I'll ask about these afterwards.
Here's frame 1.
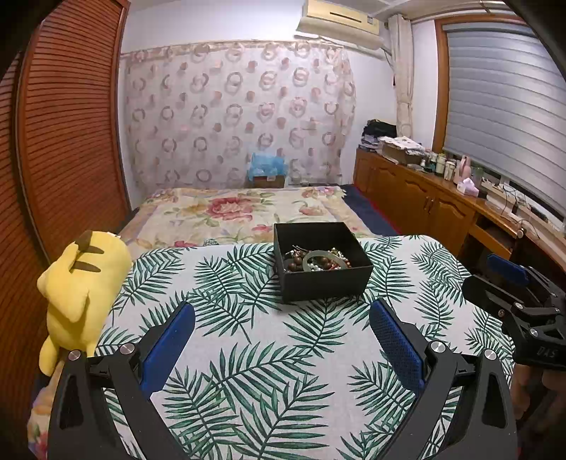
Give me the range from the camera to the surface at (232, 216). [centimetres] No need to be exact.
113 cm from the camera.

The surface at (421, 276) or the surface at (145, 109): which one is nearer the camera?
the surface at (421, 276)

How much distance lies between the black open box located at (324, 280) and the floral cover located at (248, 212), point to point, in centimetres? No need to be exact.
Estimated: 95 cm.

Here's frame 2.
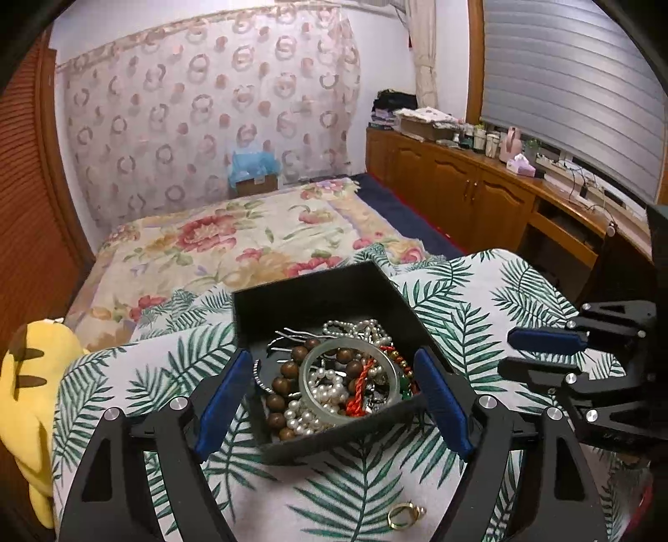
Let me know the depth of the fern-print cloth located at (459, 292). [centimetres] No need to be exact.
It's 28 cm away.

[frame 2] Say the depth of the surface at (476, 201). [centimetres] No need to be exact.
That's 121 cm.

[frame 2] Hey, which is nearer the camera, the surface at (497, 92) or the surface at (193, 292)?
The nearer one is the surface at (193, 292).

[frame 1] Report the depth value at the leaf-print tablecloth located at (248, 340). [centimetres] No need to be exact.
Roughly 24 cm.

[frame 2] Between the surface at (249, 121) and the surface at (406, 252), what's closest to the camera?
It looks like the surface at (406, 252) is nearer.

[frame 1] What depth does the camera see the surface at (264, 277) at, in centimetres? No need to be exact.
Depth: 34 cm.

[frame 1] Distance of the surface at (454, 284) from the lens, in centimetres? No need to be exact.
That's 32 cm.

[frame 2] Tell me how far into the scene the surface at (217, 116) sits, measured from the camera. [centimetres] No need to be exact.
About 139 cm from the camera.

